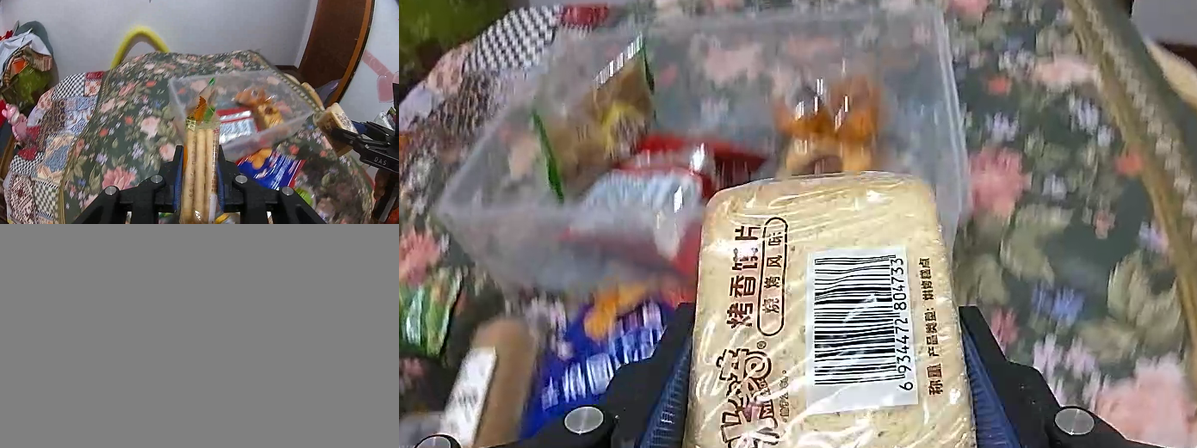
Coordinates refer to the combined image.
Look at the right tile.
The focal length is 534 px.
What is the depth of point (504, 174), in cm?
26.8
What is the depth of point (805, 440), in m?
0.09
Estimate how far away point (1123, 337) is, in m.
0.20
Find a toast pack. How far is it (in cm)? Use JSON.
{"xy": [827, 350], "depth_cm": 9.8}
